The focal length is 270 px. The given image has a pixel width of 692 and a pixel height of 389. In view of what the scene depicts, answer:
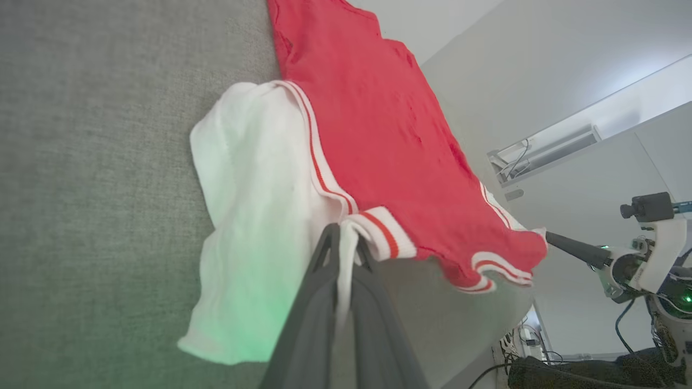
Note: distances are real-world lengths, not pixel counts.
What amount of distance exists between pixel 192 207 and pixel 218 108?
2.04 inches

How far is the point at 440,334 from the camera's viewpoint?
0.242 metres

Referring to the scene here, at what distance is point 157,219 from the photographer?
0.396 ft

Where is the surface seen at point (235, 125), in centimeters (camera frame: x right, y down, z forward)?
(-5.4, -3.1, 13.3)

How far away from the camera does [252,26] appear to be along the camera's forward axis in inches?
8.02

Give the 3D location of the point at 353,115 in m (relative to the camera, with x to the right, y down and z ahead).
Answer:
(0.009, -0.060, 0.221)

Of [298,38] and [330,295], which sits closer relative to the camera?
[330,295]

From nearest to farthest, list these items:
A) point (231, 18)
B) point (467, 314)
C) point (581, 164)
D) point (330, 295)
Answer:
point (330, 295)
point (231, 18)
point (467, 314)
point (581, 164)

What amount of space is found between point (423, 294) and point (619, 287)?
0.887 feet

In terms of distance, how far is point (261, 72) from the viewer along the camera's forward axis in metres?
0.189

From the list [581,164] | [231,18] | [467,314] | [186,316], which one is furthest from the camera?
[581,164]

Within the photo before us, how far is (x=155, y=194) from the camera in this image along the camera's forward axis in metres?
0.123

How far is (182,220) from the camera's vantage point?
0.417ft

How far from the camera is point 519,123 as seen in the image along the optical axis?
1.115 meters

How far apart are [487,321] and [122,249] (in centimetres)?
37.0

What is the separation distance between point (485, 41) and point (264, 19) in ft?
2.598

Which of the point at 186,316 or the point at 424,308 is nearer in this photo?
the point at 186,316

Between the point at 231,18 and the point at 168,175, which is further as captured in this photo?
the point at 231,18

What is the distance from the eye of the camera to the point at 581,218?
97.0 cm

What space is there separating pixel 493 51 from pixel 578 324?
3.356ft

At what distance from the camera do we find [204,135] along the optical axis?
5.26 inches

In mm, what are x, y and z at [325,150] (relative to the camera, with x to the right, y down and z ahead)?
(-12, -24, 176)

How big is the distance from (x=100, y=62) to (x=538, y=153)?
56.94 inches
